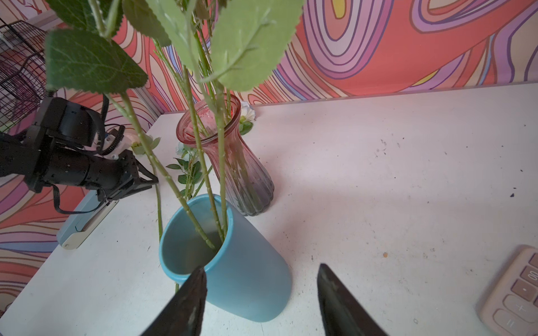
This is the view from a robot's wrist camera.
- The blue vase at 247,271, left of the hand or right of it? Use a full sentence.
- The side of the gripper that the blue vase at 247,271 is on is the left.
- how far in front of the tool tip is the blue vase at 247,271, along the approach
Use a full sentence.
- In the gripper's forward direction, the gap from the tips to the blue vase at 247,271 measures 0.054 meters.
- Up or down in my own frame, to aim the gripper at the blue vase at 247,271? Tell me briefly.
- The gripper should go down.
